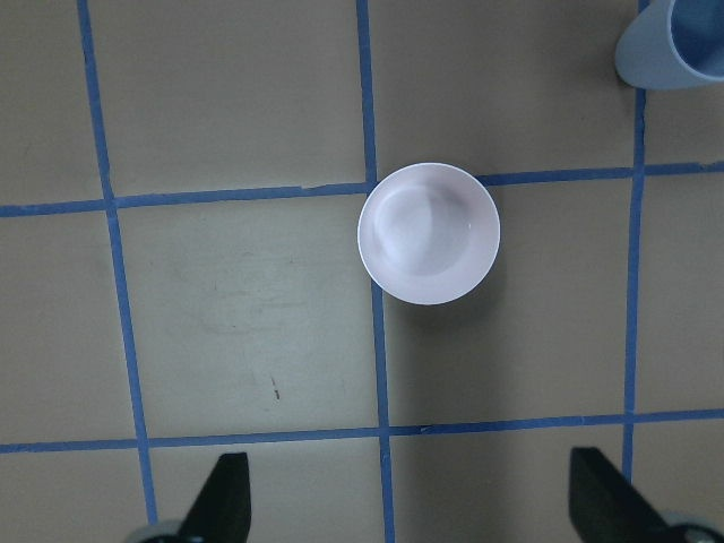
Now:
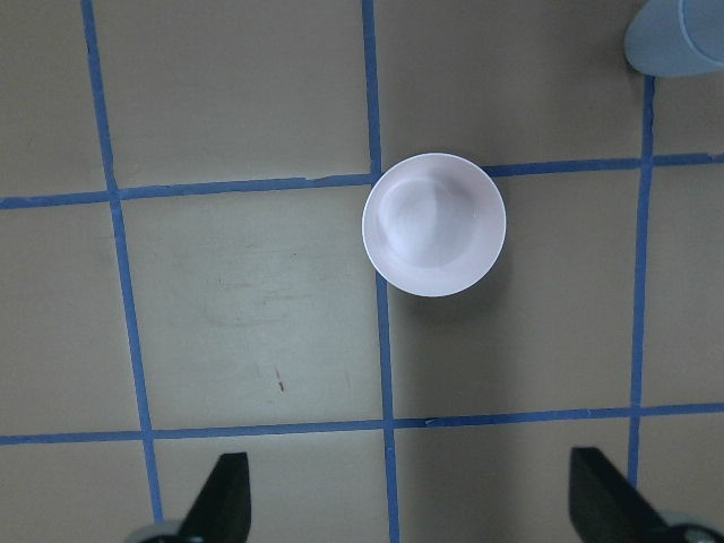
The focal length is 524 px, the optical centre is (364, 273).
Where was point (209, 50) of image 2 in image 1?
[206, 60]
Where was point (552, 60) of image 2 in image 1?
[545, 71]
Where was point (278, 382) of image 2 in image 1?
[274, 390]
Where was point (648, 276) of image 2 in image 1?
[641, 284]
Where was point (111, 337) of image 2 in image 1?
[107, 346]
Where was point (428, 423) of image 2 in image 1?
[423, 430]
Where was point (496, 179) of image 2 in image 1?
[489, 188]
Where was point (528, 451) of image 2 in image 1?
[523, 458]
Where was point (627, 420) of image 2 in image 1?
[620, 427]
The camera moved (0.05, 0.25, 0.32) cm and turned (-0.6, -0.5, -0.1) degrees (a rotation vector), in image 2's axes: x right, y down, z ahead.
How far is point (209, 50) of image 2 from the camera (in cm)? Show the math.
Match in image 1: (206, 60)
Lens distortion: small
Corrected for the turn = (206, 60) rotated by (0.6, 0.5, 0.1) degrees = (211, 54)
Shift in y = 54 - 50 = 4 px, too small to triangulate
Estimated depth ≈ 45.0 cm
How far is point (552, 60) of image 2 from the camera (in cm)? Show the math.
Match in image 1: (545, 71)
Lens distortion: small
Corrected for the turn = (545, 71) rotated by (0.6, 0.5, 0.1) degrees = (551, 64)
Shift in y = 64 - 60 = 4 px, too small to triangulate
Estimated depth ≈ 44.8 cm
